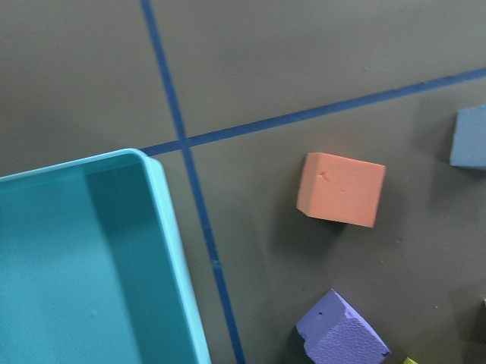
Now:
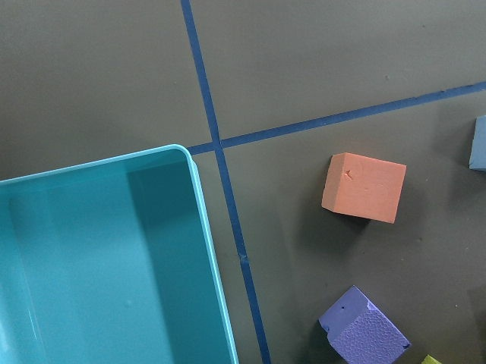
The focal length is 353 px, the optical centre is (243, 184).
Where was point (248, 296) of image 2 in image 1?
[221, 304]
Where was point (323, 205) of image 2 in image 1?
[298, 208]
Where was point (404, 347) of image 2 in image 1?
[383, 355]
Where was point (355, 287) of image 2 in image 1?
[332, 291]
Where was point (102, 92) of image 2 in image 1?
[56, 87]
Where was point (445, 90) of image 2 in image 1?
[426, 82]
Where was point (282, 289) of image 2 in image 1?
[257, 295]
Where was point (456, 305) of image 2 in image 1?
[437, 306]
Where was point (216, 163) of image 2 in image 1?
[183, 163]
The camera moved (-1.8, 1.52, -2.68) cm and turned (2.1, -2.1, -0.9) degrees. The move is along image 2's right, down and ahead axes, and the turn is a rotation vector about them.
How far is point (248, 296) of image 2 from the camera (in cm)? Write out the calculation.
In image 1: (221, 304)
Lens distortion: small
Without the rotation = (221, 304) rotated by (-2.1, 2.1, 0.9) degrees = (232, 318)
Parallax in y = 318 - 296 = 22 px
Pixels from centre = 318 - 184 = 134 px
Depth = (focal length * move down - pixels from centre * move ahead) / parallax = (353 * 1.52 - 134 * (-2.68)) / 22 = (536.56 - (-359.12)) / 22 = 895.68 / 22 = 40.7 cm
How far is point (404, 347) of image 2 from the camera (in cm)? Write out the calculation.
In image 1: (383, 355)
Lens distortion: small
Without the rotation = (383, 355) rotated by (-2.1, 2.1, 0.9) degrees = (398, 376)
Parallax in y = 376 - 347 = 29 px
Pixels from centre = 376 - 184 = 192 px
Depth = (focal length * move down - pixels from centre * move ahead) / parallax = (353 * 1.52 - 192 * (-2.68)) / 29 = (536.56 - (-514.56)) / 29 = 1051.12 / 29 = 36.2 cm
